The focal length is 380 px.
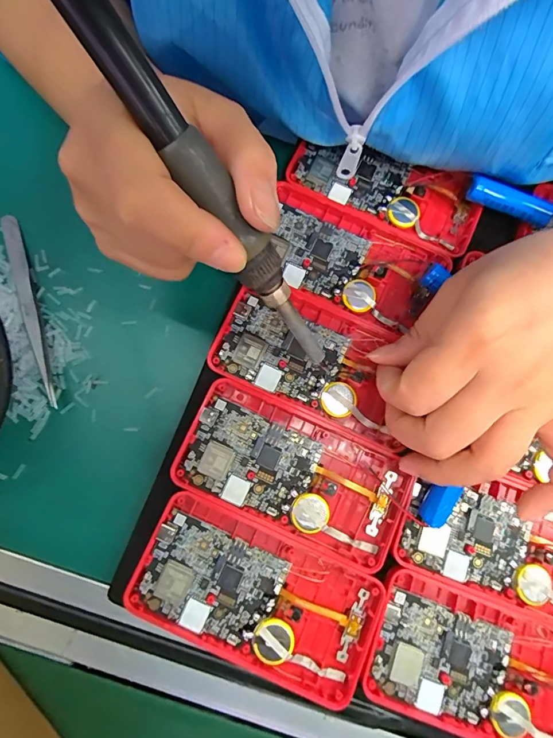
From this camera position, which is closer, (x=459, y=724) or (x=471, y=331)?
(x=471, y=331)

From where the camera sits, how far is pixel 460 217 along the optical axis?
24.6 centimetres

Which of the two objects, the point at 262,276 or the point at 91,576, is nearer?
the point at 262,276

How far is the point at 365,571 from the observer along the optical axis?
0.200 metres

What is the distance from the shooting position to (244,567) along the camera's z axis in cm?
19.7

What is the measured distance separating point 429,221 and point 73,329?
23.5 centimetres

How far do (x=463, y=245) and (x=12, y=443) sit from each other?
11.57 inches

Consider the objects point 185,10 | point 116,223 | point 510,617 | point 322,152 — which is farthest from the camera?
point 322,152

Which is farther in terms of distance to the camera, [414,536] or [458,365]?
[414,536]

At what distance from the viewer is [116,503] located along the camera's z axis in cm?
21.4

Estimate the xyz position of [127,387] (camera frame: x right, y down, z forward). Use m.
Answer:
(-0.090, 0.011, 0.230)

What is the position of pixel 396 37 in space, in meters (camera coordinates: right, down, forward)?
(0.054, -0.148, 0.171)

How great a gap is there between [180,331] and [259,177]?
0.409 ft

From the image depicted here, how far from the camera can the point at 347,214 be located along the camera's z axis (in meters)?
0.239

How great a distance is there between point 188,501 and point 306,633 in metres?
0.092

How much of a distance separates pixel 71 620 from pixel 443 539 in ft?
0.670

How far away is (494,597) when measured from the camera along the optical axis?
203 mm

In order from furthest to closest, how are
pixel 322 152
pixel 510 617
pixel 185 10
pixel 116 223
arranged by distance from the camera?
pixel 322 152 → pixel 510 617 → pixel 185 10 → pixel 116 223

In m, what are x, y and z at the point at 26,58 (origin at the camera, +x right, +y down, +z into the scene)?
(-0.136, -0.169, 0.208)

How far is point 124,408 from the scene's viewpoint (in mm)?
228

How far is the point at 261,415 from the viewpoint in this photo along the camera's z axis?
21.2cm

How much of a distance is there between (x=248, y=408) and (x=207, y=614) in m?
0.105

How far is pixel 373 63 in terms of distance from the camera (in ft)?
0.629
